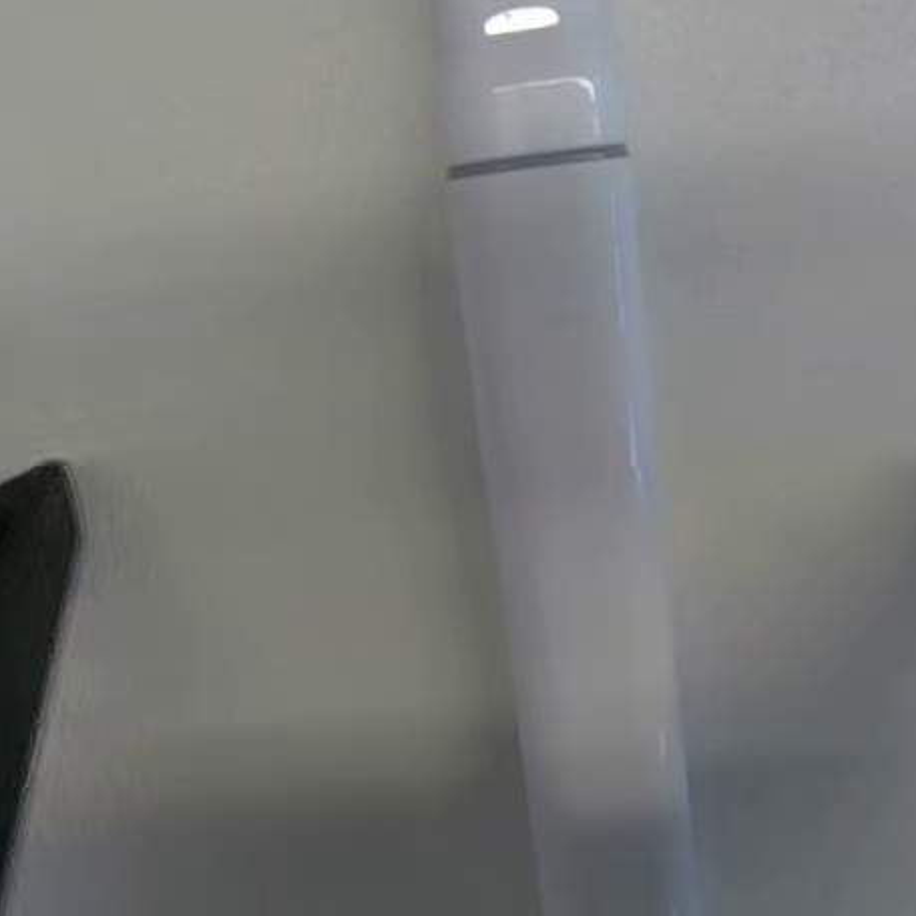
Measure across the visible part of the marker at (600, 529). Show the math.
Actual size: about 1.7 cm
Edge pixels: (492, 539), (662, 524)
Size in the image = sqrt((662 - 492)^2 + (539 - 524)^2) = 171 px
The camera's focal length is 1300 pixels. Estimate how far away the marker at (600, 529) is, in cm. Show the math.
Depth = focal length * actual size / size in the image = 1300 * 1.7 / 171 = 12.9 cm
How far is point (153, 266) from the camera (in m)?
0.124
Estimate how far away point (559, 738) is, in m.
0.132
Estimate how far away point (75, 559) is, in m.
0.128
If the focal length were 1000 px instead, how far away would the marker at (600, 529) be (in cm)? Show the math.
Depth = focal length * actual size / size in the image = 1000 * 1.7 / 171 = 9.9 cm
